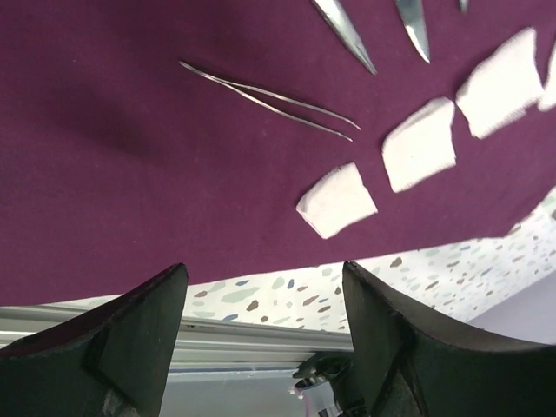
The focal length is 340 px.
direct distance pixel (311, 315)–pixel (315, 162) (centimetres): 24.0
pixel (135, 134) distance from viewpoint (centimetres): 15.7
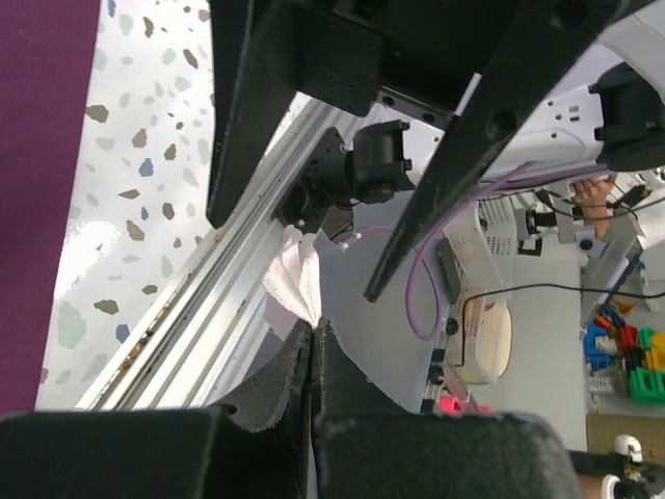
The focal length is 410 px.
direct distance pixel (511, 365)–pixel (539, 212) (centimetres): 129.4
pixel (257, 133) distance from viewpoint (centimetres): 16.7
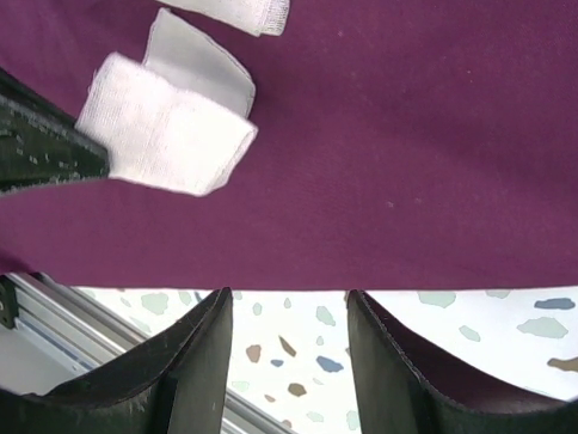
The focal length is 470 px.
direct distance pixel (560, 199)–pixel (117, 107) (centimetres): 18.0
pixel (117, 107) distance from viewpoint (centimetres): 18.5
